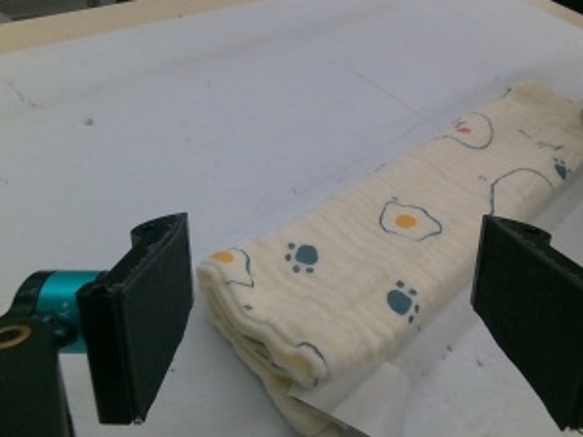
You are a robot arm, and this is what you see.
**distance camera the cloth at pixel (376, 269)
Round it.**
7 in.

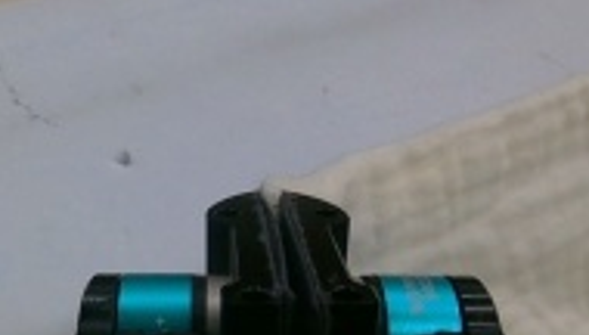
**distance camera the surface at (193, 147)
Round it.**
9 in.

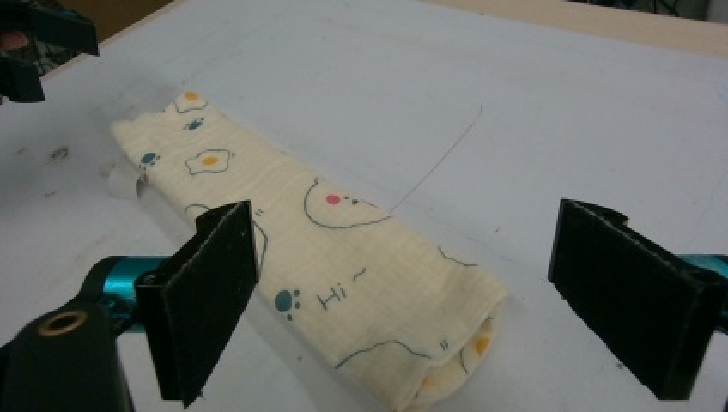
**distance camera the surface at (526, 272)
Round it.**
7 in.

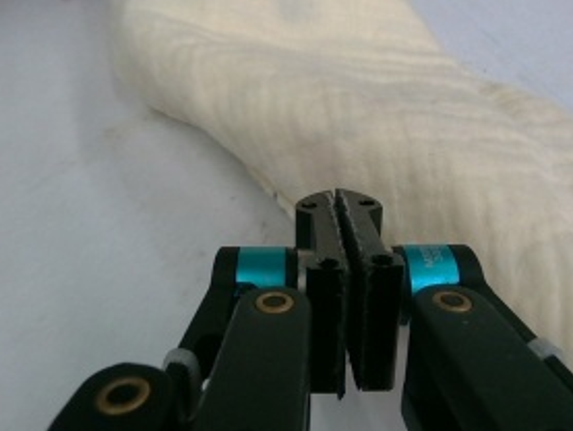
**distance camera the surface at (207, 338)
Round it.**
3 in.

